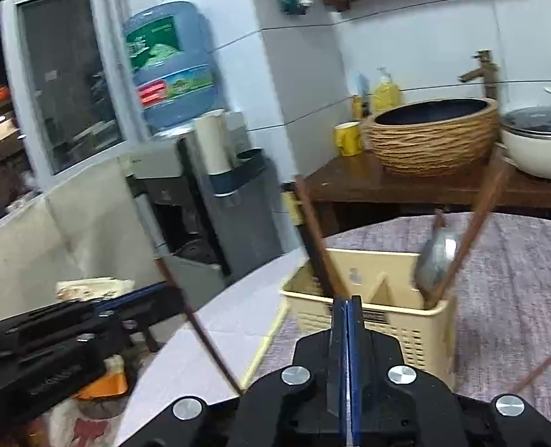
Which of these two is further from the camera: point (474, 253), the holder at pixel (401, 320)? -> point (474, 253)
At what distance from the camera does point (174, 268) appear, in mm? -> 1304 mm
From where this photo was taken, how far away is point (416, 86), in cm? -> 107.3 cm
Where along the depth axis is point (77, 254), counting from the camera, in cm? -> 104.0 cm
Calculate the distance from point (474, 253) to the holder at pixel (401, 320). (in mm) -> 331 mm
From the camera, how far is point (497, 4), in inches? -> 29.6 in
